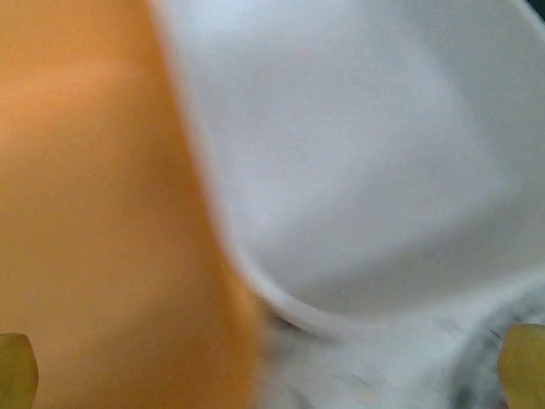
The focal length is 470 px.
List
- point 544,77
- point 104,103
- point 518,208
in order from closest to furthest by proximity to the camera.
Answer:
1. point 544,77
2. point 518,208
3. point 104,103

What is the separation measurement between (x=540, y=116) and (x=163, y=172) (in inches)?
7.52

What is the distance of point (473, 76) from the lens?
0.265 m

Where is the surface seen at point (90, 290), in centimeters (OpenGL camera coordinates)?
(-8.7, -4.1, -22.0)

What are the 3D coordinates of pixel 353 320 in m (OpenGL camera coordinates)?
(0.037, -0.052, -0.215)

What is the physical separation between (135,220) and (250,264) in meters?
0.100

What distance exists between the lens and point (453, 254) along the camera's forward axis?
0.758ft

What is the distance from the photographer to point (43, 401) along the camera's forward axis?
200 millimetres

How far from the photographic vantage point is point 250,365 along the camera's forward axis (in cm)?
14.9

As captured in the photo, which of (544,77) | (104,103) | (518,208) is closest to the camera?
(544,77)

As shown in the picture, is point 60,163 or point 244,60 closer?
point 60,163

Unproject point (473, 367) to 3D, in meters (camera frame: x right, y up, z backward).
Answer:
(0.088, -0.071, -0.208)

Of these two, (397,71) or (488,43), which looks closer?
(488,43)

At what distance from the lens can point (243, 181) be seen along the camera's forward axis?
0.805 feet

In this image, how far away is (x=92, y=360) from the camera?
0.678ft

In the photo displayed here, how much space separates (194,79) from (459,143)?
156 mm

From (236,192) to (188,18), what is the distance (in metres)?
0.132

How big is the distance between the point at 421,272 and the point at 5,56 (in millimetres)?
253

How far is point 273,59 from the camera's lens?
0.928ft

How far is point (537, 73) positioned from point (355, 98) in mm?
92

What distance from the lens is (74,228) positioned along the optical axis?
9.21 inches

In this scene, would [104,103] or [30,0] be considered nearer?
[30,0]

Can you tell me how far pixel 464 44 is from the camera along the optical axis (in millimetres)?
270
